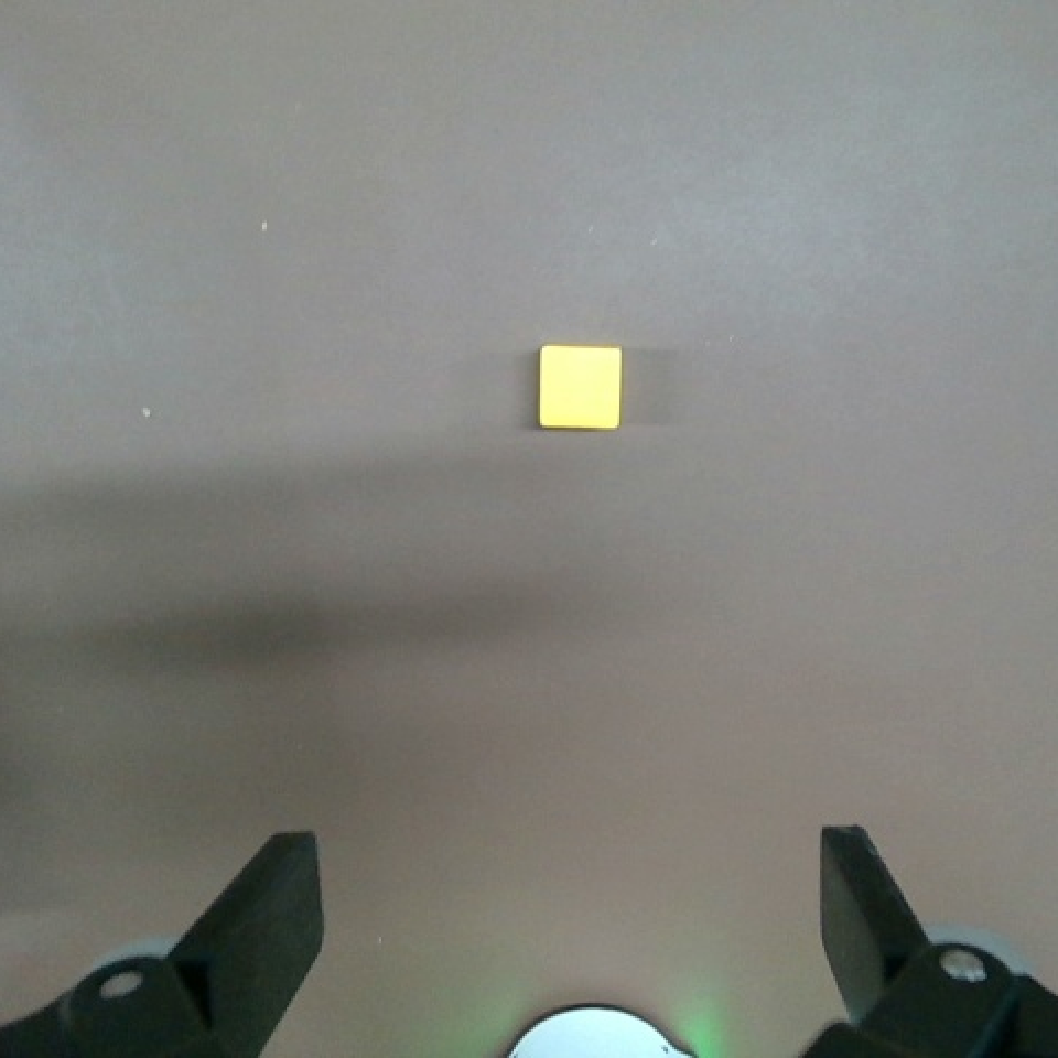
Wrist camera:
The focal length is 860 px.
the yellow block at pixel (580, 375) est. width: 5.0 cm
